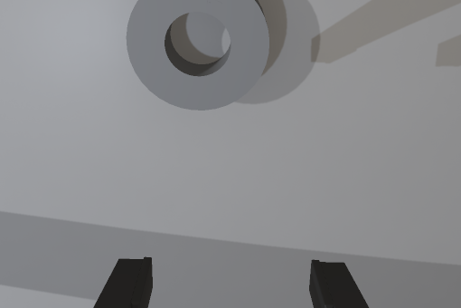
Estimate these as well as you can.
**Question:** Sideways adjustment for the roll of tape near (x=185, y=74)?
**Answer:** About 2.2 centimeters to the left.

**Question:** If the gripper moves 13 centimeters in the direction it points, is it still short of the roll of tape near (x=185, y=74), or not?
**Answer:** No.

